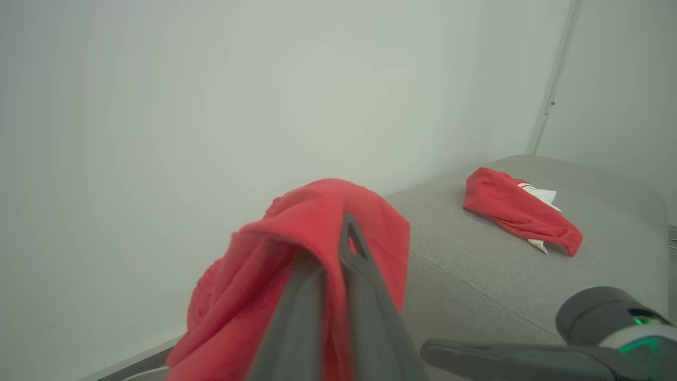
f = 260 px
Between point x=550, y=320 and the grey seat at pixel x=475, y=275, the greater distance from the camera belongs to the grey seat at pixel x=475, y=275.
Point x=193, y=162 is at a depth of 473 mm.
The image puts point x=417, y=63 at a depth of 711 mm.
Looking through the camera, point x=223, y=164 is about 510 mm away.
